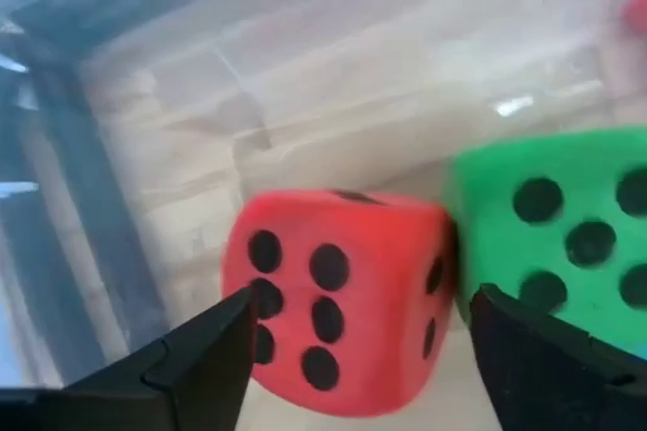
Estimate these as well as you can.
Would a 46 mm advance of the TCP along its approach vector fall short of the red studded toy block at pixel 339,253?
nope
